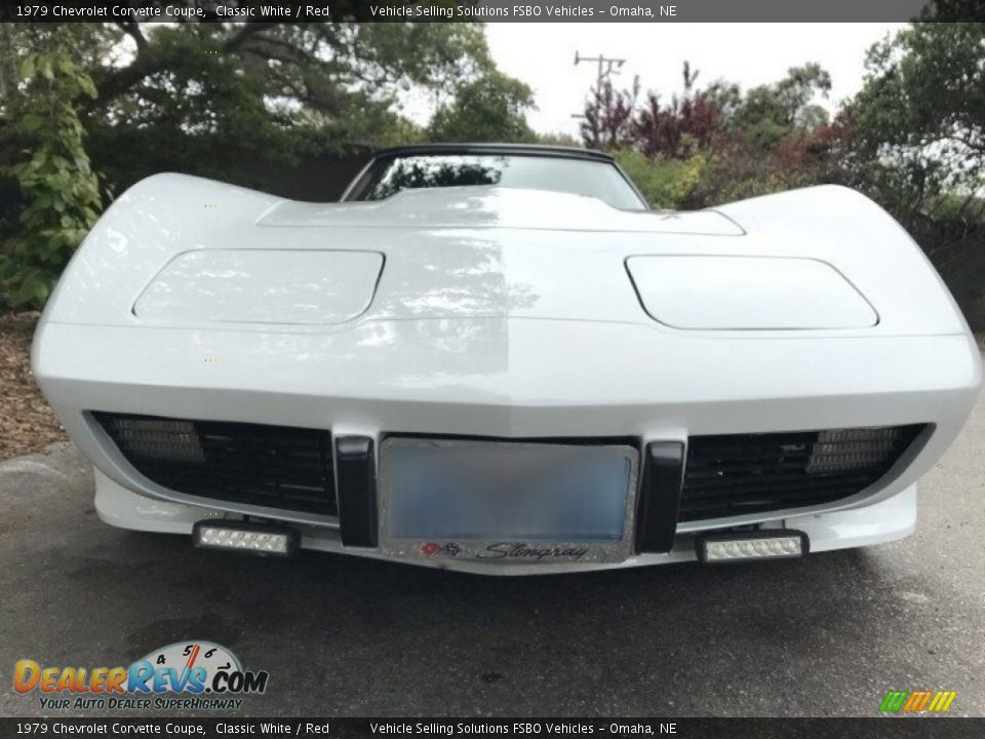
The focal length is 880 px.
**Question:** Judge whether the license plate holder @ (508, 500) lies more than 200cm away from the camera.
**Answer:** no

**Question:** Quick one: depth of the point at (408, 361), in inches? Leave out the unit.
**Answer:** 46.3

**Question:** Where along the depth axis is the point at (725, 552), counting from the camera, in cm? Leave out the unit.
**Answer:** 127.6

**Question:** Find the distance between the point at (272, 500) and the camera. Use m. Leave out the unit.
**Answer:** 1.299

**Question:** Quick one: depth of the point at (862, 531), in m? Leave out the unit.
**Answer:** 1.395

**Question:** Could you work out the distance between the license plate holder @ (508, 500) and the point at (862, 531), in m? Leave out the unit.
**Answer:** 0.607

